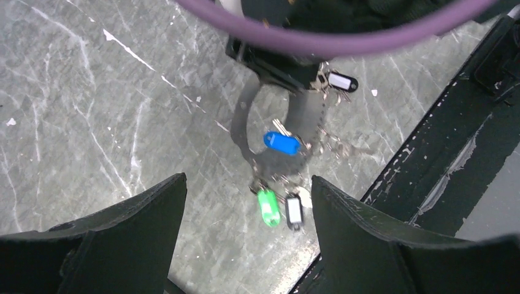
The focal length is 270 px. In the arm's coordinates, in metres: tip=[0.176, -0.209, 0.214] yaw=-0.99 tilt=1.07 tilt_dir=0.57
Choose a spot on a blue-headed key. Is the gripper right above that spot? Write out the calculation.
Blue-headed key: at (286, 144)
Going straight down, the gripper lands at: (252, 189)
Error right in the picture ≈ 0.043 m
Error up in the picture ≈ 0.059 m
Picture right, in the arm's axes = (cos(yaw), sin(yaw)) = (cos(-0.99), sin(-0.99)) = (0.549, -0.836)
Picture up, in the arm's axes = (-sin(yaw), cos(yaw)) = (0.836, 0.549)
Move = error right × picture right + error up × picture up = 0.043 × (0.549, -0.836) + 0.059 × (0.836, 0.549) = (0.073, -0.004) m
New position = tip + move = (0.176, -0.209) + (0.073, -0.004) = (0.249, -0.213) m
Distance to move = √(0.073² + (-0.004)²) = 0.073 m
Lined up (within 0.02 m)? 0.073 ≥ 0.02, so no
